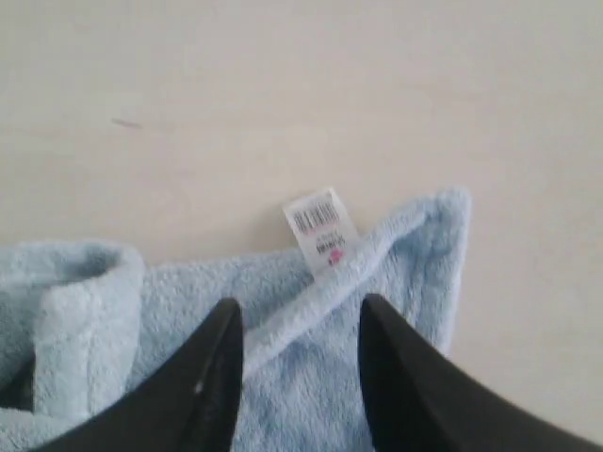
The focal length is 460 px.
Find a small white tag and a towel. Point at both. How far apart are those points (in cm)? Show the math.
Small white tag: pixel (320, 229), depth ≈ 23.3 cm
Towel: pixel (301, 378), depth ≈ 21.6 cm
Gap in the image plane ≈ 6.9 cm
Depth gap = 23.3 - 21.6 = 1.7 cm
Distance = √(gap in the image plane² + depth gap²) = √(6.9² + 1.7²) = 7.1 cm
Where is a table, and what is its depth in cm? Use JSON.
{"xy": [284, 94], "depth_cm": 25.1}
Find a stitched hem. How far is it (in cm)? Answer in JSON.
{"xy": [377, 247], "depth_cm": 22.7}
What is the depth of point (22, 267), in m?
0.22
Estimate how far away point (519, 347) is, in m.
0.21
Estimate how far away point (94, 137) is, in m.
0.25
